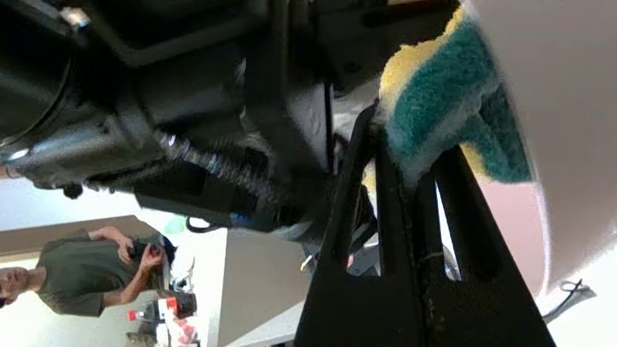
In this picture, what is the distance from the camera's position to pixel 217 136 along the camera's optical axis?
20.9 cm

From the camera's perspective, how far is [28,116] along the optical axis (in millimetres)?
193

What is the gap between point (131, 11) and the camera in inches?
7.48

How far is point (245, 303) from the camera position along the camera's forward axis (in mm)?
1702

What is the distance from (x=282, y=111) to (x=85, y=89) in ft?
0.269

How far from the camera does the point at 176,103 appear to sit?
198mm

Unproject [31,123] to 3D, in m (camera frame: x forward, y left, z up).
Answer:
(0.195, 0.100, 0.019)

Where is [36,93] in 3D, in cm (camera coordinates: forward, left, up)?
(18.9, 9.5, 2.9)

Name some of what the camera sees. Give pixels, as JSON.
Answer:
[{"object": "pink bowl", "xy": [582, 94]}]

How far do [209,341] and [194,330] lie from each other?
0.242 feet

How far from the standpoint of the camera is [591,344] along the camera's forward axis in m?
1.016

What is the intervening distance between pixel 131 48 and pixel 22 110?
44 mm

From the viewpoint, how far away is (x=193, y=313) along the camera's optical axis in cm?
175.1

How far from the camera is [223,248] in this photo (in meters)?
1.554

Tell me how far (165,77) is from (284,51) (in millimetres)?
50
